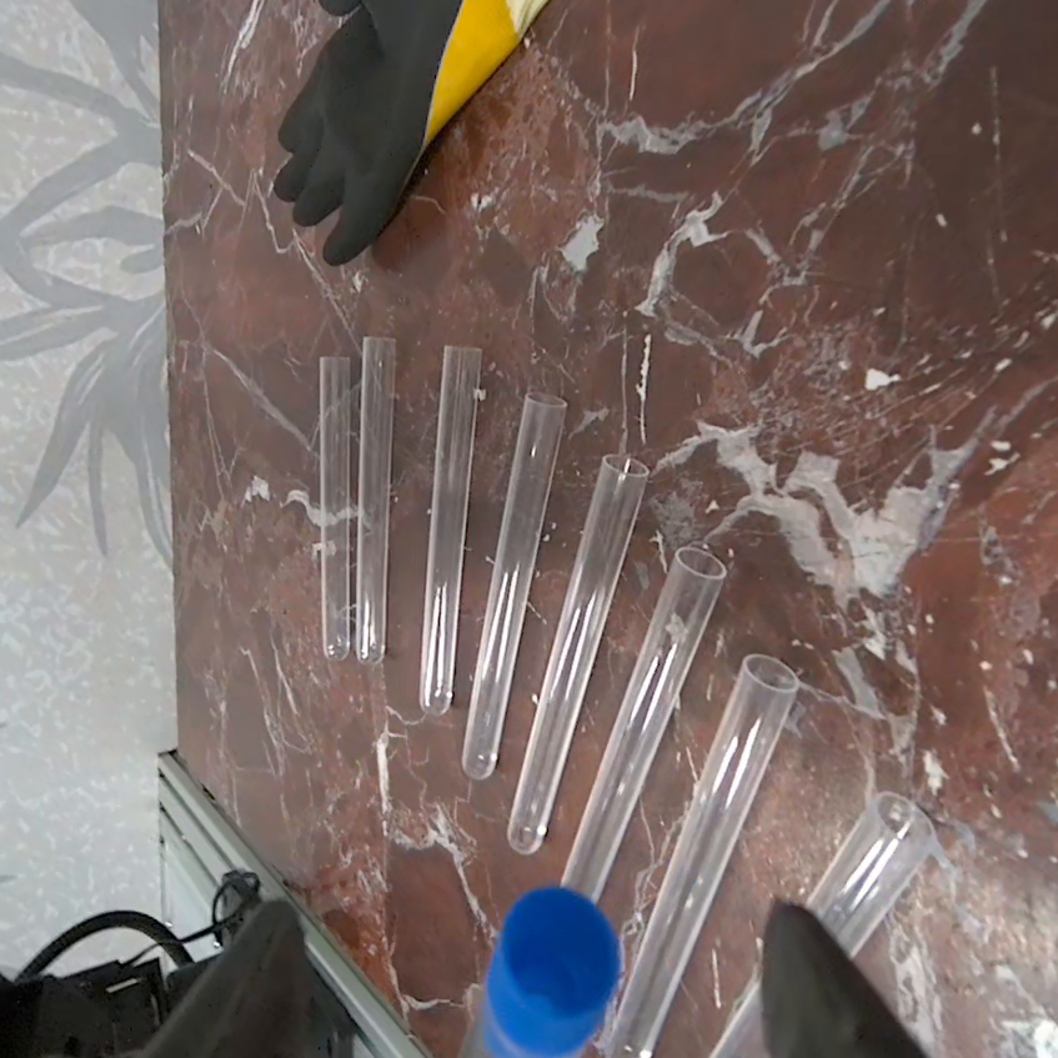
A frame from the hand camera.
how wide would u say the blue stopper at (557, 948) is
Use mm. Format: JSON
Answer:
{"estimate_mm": 15}
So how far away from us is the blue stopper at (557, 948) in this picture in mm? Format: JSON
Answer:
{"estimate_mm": 105}
